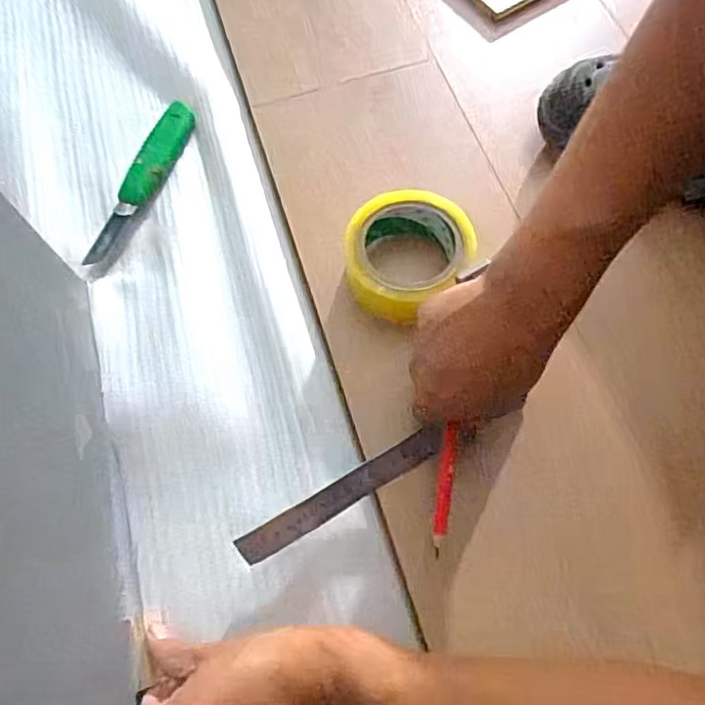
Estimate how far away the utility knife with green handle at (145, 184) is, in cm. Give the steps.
Opposite edges: (187, 104), (93, 266)
Actual size ≈ 17.8 cm
Size in pixels = √((187 - 93)² + (266 - 104)²) = 187 px
Focal length ≈ 570 px
Distance from the camera = focal length × actual size / size in pixels = 570 × 17.8 / 187 = 54.3 cm
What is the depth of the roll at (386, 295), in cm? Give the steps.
Opposite edges: (409, 189), (409, 323)
Actual size ≈ 11.6 cm
Size in pixels = 323 - 189 = 134 px
Distance from the camera = focal length × actual size / size in pixels = 570 × 11.6 / 134 = 49.3 cm
